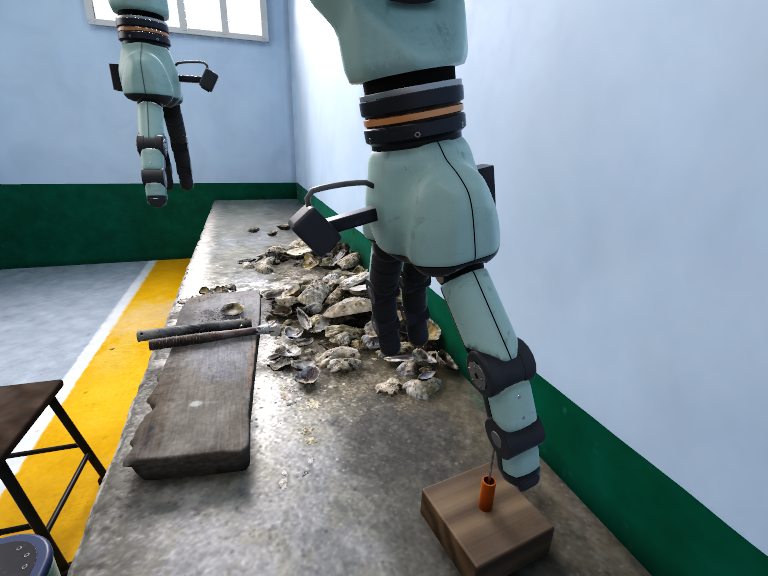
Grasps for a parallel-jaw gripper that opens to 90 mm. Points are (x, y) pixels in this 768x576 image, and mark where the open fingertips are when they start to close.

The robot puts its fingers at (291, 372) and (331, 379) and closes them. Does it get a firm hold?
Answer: No

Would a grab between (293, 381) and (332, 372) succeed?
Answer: No

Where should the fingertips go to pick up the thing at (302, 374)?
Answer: [[289, 381], [324, 375]]

